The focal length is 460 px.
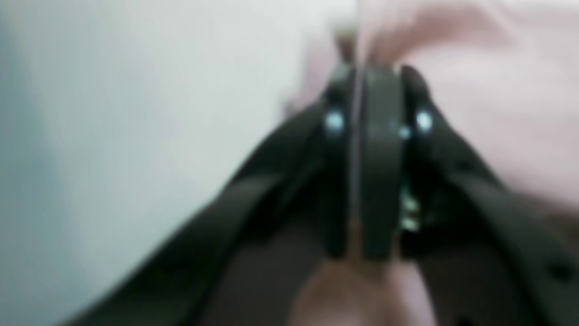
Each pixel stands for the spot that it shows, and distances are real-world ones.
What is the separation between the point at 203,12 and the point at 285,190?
0.128 metres

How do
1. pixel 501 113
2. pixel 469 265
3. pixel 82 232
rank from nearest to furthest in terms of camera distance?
1. pixel 469 265
2. pixel 501 113
3. pixel 82 232

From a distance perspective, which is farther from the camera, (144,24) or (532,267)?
(144,24)

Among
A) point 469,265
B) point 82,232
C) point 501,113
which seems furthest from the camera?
point 82,232

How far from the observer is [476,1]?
0.487 ft

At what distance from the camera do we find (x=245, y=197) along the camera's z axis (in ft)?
0.263

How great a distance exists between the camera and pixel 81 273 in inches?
7.84

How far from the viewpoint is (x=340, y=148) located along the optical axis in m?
0.099

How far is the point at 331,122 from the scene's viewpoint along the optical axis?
3.90 inches

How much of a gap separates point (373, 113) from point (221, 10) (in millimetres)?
111

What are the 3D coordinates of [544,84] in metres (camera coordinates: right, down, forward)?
(0.086, -0.026, 0.142)

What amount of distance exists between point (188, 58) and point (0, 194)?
9.6cm

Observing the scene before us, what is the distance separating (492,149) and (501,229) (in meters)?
0.084

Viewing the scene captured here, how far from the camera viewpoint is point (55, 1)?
8.16 inches

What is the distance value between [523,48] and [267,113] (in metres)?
0.096

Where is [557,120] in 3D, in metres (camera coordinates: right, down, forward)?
(0.089, -0.014, 0.140)

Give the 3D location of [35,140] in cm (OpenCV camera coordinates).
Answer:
(-10.2, -1.0, 20.7)

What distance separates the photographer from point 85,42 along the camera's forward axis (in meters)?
0.202

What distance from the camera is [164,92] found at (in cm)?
19.1

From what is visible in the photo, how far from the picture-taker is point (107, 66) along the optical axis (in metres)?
0.199

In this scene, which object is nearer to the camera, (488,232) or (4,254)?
(488,232)

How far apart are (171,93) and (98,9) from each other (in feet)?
0.163

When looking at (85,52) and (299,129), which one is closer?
(299,129)
